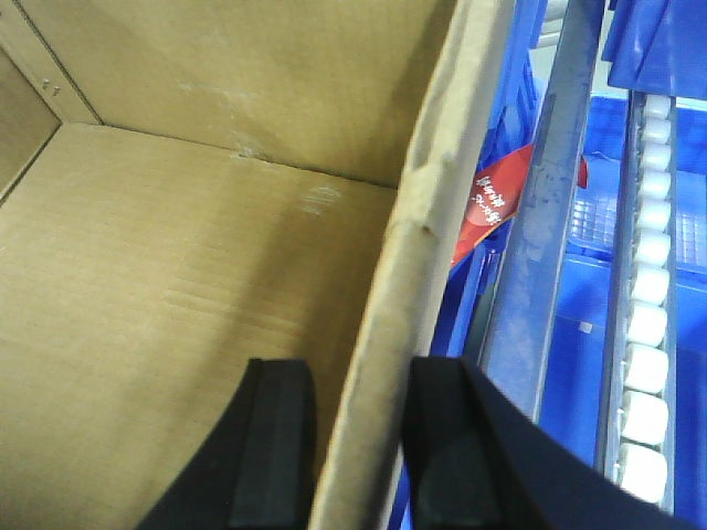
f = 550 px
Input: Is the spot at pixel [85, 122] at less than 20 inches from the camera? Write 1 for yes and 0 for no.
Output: 1
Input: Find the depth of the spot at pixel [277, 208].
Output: The estimated depth of the spot at pixel [277, 208] from the camera is 13.5 inches.
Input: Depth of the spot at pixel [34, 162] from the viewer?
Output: Measured from the camera, the spot at pixel [34, 162] is 15.1 inches away.
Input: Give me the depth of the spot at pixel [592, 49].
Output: The image puts the spot at pixel [592, 49] at a depth of 21.3 inches.
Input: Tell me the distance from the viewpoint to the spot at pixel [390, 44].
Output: In camera coordinates, the spot at pixel [390, 44] has a depth of 9.5 inches.
